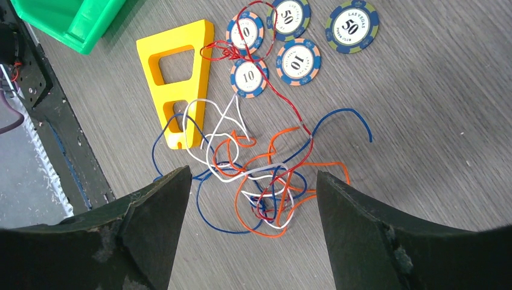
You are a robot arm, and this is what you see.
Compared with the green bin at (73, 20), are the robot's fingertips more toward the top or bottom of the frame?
Bottom
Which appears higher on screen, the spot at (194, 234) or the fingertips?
The fingertips
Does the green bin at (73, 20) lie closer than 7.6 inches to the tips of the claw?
No
